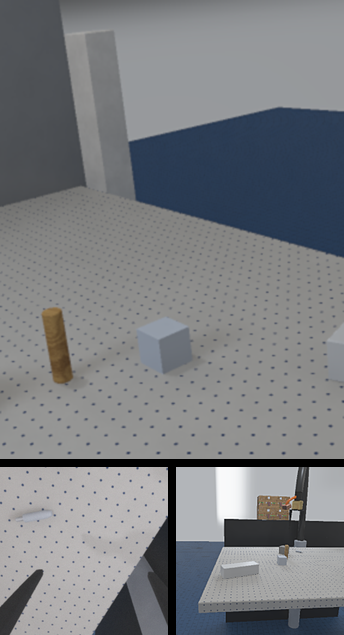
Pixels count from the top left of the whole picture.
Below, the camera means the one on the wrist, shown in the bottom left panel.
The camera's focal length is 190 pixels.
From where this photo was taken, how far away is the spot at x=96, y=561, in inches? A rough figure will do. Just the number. 10
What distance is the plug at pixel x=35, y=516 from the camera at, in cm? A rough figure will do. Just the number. 24
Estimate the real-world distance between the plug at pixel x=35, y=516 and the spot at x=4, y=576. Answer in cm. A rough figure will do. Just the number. 10
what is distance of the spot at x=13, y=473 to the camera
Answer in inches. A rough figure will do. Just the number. 9
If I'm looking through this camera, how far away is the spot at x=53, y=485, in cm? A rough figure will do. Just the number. 23
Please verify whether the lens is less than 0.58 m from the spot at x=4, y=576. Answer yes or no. Yes.
